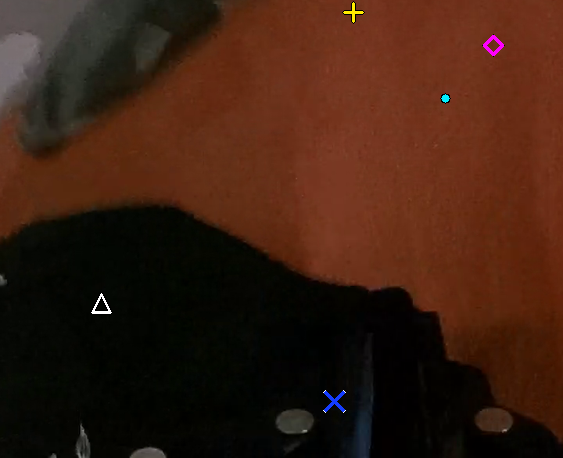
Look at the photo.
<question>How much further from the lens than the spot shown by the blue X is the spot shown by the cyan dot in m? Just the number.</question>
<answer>0.109</answer>
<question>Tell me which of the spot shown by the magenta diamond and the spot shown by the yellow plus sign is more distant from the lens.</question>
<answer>spot shown by the yellow plus sign</answer>
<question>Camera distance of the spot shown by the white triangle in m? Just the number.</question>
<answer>0.268</answer>
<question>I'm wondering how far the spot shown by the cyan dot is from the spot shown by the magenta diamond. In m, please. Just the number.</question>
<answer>0.035</answer>
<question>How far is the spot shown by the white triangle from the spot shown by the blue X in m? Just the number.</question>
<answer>0.214</answer>
